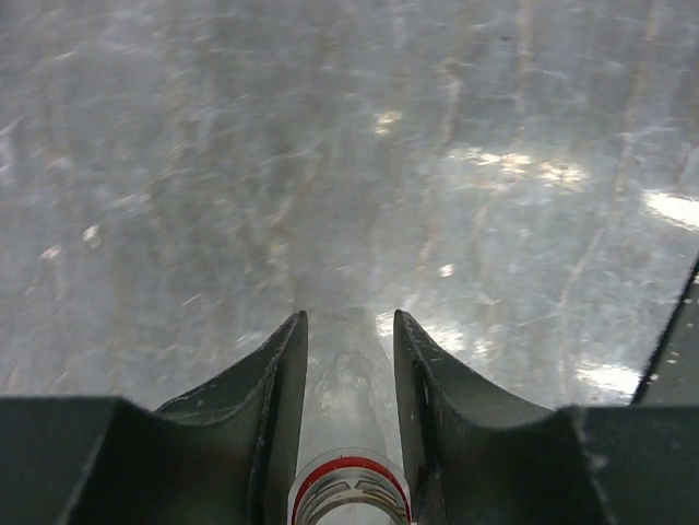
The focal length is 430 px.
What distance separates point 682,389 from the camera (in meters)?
0.281

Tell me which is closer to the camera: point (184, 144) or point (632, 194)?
point (184, 144)

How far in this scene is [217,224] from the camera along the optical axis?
9.47 inches

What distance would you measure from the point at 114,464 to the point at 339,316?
0.712 ft

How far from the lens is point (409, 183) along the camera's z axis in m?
0.242

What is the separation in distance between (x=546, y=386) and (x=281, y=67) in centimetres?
25.0

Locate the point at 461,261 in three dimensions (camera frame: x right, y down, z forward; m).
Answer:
(0.063, -0.001, 0.254)

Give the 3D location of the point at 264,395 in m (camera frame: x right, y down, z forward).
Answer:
(-0.019, 0.027, 0.088)

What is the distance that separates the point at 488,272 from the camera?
25.6 cm

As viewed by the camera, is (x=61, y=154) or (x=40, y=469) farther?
(x=61, y=154)

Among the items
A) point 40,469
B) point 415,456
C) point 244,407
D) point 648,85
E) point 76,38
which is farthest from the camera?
point 648,85

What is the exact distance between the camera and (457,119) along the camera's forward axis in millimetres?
237

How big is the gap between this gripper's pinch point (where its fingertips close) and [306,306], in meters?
0.108

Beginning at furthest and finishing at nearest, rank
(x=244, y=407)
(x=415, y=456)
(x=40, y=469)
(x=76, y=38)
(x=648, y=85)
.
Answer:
(x=648, y=85) > (x=76, y=38) > (x=415, y=456) > (x=244, y=407) > (x=40, y=469)

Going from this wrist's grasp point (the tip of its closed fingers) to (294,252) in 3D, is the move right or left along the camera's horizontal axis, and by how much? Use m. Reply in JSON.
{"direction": "left", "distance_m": 0.034}

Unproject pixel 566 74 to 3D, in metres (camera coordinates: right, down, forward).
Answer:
(0.117, -0.105, 0.235)

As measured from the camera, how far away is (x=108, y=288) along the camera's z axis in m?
0.244

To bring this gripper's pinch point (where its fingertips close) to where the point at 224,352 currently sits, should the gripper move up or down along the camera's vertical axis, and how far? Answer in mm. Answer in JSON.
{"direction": "down", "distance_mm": 35}

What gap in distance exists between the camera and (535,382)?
0.898 ft

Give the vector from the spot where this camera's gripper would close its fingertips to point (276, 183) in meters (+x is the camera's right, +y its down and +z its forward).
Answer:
(-0.042, -0.063, 0.089)

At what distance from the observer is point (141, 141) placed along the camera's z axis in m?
0.229

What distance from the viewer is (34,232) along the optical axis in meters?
0.235

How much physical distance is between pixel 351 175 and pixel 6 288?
0.206 meters

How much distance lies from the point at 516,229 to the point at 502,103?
0.234 feet

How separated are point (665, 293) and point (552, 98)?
0.143m

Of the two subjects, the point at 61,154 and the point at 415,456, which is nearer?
the point at 415,456

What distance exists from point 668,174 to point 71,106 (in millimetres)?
337
